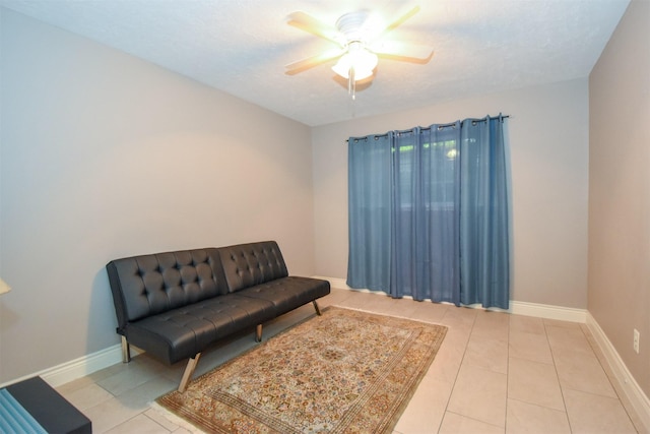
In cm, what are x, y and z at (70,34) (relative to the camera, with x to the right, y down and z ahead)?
(-186, -134, 218)

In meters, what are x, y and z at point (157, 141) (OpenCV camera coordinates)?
(-1.51, -0.68, 2.69)

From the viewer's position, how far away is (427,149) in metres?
3.77

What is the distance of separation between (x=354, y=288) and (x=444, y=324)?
154 centimetres

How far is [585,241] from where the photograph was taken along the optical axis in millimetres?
3045

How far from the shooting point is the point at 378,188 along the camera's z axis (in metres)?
4.16

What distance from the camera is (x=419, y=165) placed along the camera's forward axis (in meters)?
3.79

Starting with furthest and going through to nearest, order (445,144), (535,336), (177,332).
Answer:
(445,144) → (535,336) → (177,332)

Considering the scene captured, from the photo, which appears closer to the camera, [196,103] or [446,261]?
[196,103]

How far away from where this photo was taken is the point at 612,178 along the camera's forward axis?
7.48 ft

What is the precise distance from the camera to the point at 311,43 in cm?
236

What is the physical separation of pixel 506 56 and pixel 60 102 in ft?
11.6

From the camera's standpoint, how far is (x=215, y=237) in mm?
3229

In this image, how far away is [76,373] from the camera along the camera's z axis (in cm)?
217

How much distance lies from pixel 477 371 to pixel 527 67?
2720mm

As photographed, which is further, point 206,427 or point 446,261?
point 446,261

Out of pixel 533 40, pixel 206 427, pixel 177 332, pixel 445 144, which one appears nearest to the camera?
pixel 206 427

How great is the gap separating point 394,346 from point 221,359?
57.0 inches

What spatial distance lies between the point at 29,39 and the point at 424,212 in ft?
12.8

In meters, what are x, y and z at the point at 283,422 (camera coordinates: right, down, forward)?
(-0.23, 1.16, 1.68)

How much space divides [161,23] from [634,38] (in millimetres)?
3114

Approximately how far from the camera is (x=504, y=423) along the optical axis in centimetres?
166
